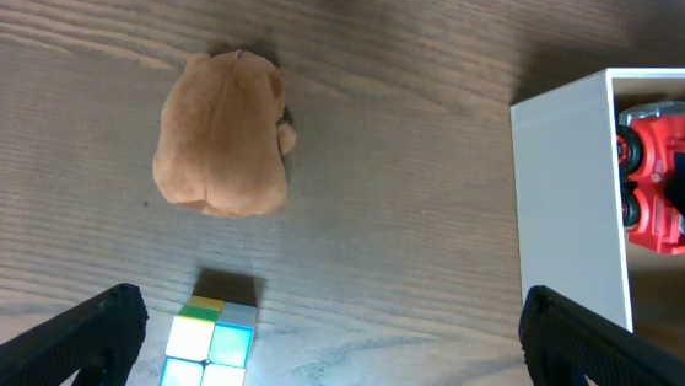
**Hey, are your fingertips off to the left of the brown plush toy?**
no

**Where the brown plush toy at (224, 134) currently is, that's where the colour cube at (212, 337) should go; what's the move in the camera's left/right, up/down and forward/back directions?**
1.4 centimeters to the right, 12.7 centimeters up, 2.5 centimeters back

